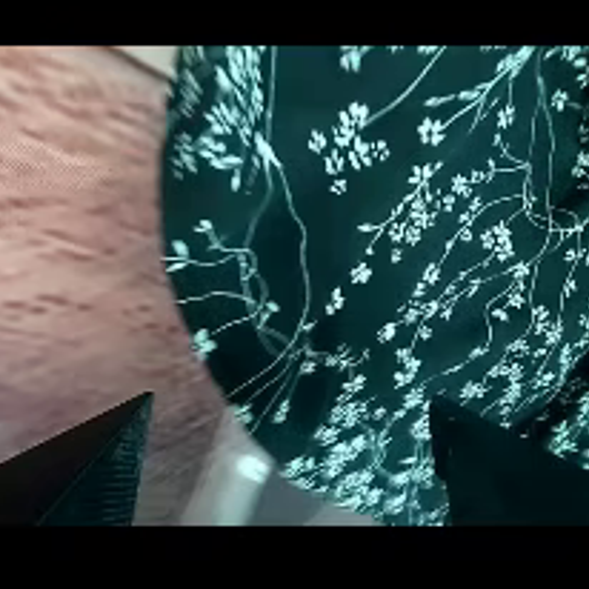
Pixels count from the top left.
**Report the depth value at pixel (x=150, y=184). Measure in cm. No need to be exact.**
16

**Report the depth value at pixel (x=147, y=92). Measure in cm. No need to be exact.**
15

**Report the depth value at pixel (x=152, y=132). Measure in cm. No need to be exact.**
15

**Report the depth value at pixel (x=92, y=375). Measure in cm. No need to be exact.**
17

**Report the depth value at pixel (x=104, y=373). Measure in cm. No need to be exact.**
17

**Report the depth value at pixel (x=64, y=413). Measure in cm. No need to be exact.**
17

